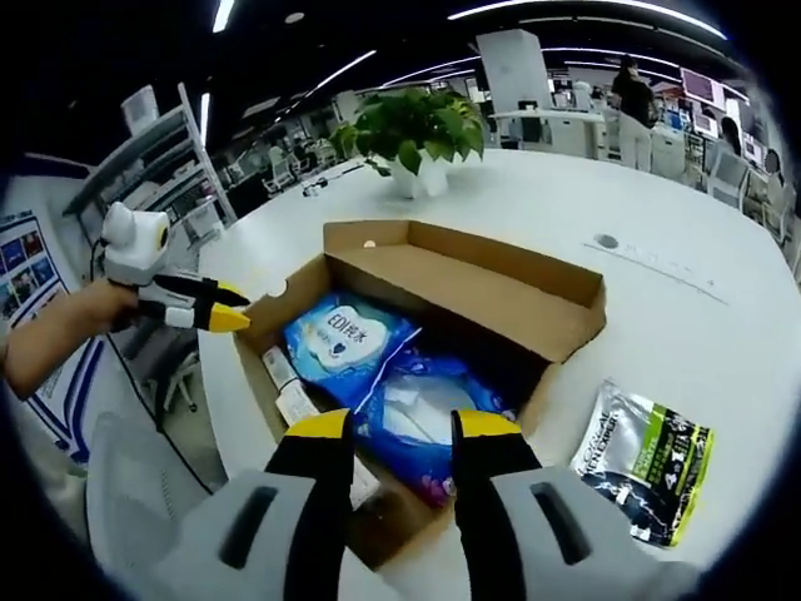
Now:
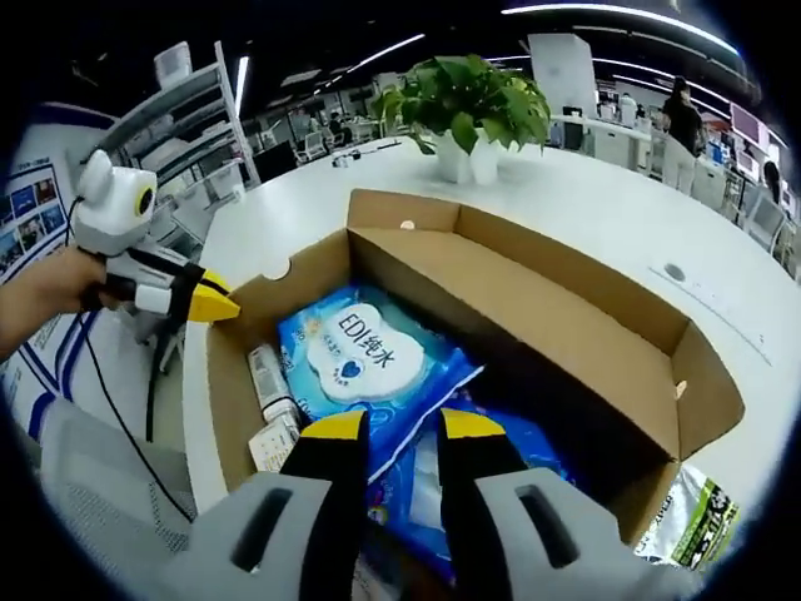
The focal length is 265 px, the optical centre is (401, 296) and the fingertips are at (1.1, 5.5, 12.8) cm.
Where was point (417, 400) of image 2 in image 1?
[382, 356]
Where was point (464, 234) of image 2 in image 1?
[415, 244]
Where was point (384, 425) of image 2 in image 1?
[364, 376]
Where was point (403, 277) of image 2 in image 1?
[369, 283]
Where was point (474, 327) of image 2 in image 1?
[422, 309]
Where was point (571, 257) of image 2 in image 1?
[497, 248]
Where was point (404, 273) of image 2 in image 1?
[370, 280]
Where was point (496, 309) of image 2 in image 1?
[438, 296]
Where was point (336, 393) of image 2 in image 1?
[330, 364]
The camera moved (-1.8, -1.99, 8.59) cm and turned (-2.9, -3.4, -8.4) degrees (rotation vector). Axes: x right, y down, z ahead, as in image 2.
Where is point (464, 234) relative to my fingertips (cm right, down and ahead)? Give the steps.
Same point in image 1: (415, 244)
Lens distortion: too large to triangulate
Estimated depth ≈ 31.4 cm
Right of the camera ≈ 7.8 cm
Down from the camera ≈ -7.6 cm
Offset = (right, down, depth) − fingertips = (7.8, -7.6, 31.4) − (1.1, 5.5, 12.8) = (6.7, -13.1, 18.6) cm
Between the fingers? no
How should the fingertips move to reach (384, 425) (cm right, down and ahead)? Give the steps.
Same point in image 1: (364, 376)
Lens distortion: too large to triangulate
Estimated depth ≈ 13.7 cm
Right of the camera ≈ -1.0 cm
Down from the camera ≈ 7.3 cm
Offset = (right, down, depth) − fingertips = (-1.0, 7.3, 13.7) − (1.1, 5.5, 12.8) = (-2.1, 1.8, 0.9) cm
Between the fingers? maybe
